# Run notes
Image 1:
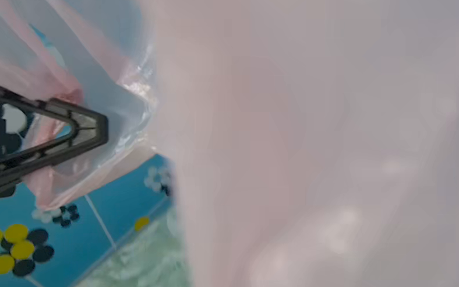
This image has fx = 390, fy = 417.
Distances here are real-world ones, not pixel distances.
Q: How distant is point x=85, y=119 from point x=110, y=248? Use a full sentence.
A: A string stretched from point x=110, y=248 to point x=85, y=119 would measure 23.8 in.
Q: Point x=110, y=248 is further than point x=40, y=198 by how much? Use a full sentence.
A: Relative to the camera, point x=110, y=248 is deeper than point x=40, y=198 by 21.8 in.
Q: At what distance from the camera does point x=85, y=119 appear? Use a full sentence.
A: Point x=85, y=119 lies at roughly 9.9 in from the camera.
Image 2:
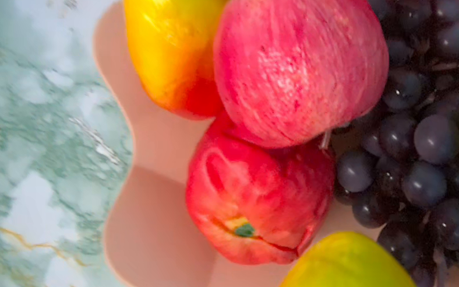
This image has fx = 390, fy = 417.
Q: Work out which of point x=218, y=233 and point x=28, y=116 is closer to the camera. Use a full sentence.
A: Of point x=218, y=233 and point x=28, y=116, the shallower in depth is point x=218, y=233.
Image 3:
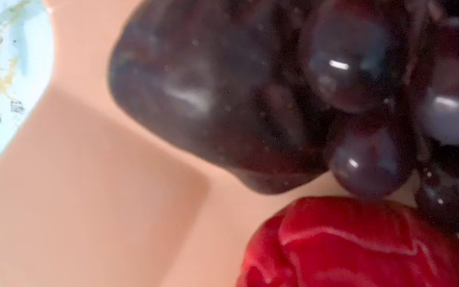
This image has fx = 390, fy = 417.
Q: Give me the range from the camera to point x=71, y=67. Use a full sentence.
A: In this image, the depth of point x=71, y=67 is roughly 4.8 in.
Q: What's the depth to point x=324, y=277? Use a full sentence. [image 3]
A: Seen from the camera, point x=324, y=277 lies at a depth of 2.9 in.
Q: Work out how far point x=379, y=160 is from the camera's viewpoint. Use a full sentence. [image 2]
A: Relative to the camera, point x=379, y=160 sits at a depth of 6.4 in.
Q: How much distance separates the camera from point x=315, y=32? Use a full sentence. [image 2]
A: The camera sees point x=315, y=32 at a depth of 4.4 in.
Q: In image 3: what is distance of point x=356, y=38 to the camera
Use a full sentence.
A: Point x=356, y=38 lies at roughly 2.2 in from the camera.
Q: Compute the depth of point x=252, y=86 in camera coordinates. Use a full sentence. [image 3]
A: The range from the camera to point x=252, y=86 is 2.7 in.
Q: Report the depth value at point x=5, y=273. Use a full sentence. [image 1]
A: From the lens, point x=5, y=273 is about 29.3 in away.
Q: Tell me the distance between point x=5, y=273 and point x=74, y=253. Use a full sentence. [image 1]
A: A straight line from point x=5, y=273 to point x=74, y=253 would be 3.5 in long.
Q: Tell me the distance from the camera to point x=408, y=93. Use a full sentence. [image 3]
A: From where the picture was taken, point x=408, y=93 is about 2.5 in away.
